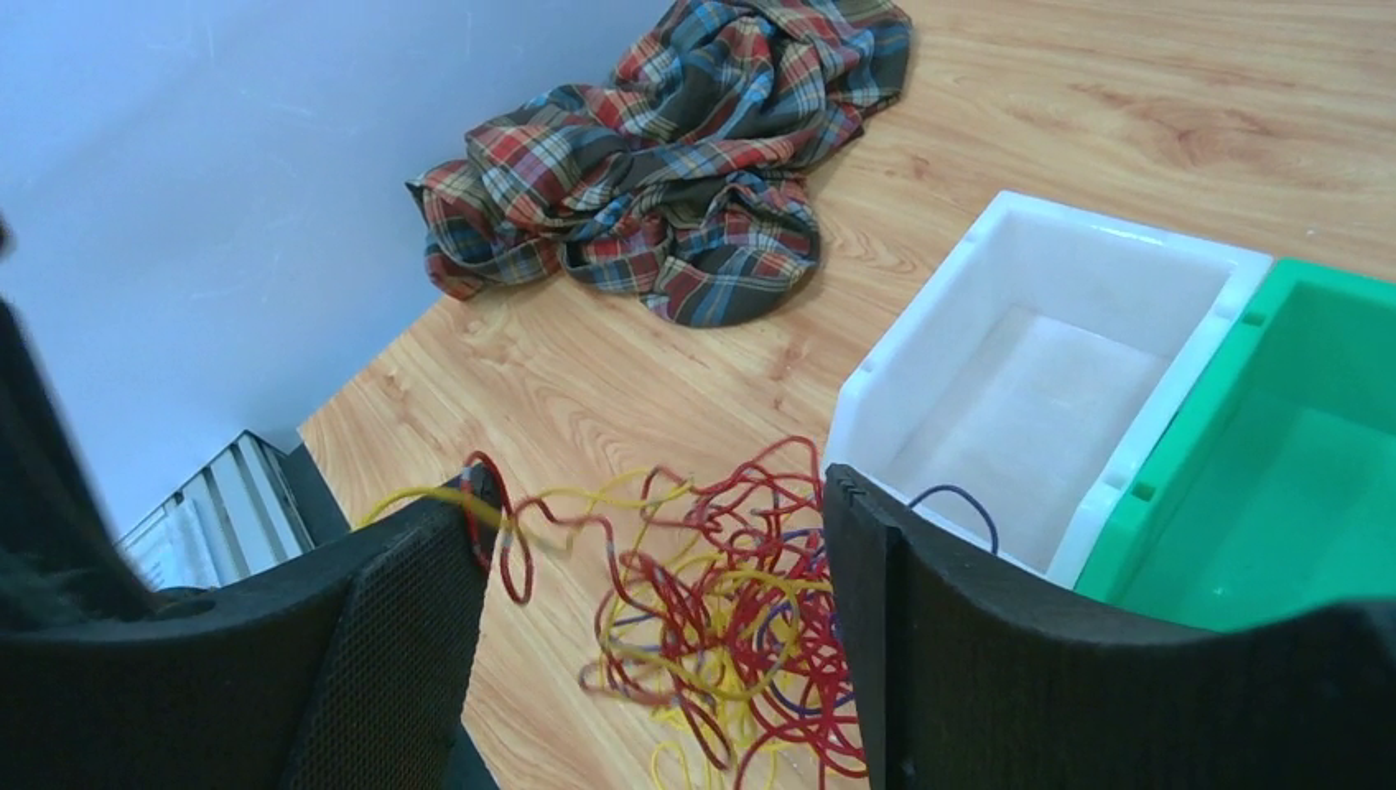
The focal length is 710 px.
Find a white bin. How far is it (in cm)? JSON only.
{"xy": [1009, 399], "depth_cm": 37.9}
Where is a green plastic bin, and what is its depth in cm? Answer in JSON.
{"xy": [1248, 535], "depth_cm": 30.3}
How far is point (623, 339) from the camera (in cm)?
51.6
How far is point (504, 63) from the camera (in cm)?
60.9
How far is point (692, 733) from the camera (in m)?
0.345
